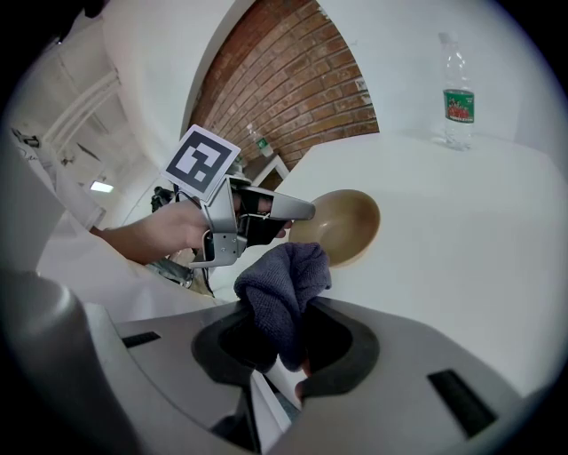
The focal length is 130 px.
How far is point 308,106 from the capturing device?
0.460 meters

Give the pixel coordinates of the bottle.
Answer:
(457,93)

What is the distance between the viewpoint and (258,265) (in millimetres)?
96

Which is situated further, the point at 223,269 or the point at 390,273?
the point at 223,269

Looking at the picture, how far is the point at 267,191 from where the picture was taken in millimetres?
142

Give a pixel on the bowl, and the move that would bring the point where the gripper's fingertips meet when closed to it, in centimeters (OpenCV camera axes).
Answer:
(342, 227), offset (8.2, -5.7, 6.9)

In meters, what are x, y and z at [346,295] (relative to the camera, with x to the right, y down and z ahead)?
(0.070, 0.078, 0.142)

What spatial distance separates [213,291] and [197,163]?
0.281 meters

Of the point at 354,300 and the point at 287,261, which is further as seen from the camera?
the point at 354,300

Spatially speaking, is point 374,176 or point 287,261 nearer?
point 287,261

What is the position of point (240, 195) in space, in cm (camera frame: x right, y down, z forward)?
(-5.2, -3.7, 13.8)

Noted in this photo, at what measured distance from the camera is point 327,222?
189 mm

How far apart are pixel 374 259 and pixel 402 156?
23.7 centimetres

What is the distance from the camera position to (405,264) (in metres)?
0.123

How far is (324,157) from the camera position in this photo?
363 millimetres

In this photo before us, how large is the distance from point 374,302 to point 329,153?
0.400m

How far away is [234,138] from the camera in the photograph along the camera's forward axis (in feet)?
2.771

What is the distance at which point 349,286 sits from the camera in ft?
0.481

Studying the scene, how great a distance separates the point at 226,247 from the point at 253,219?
0.048 m
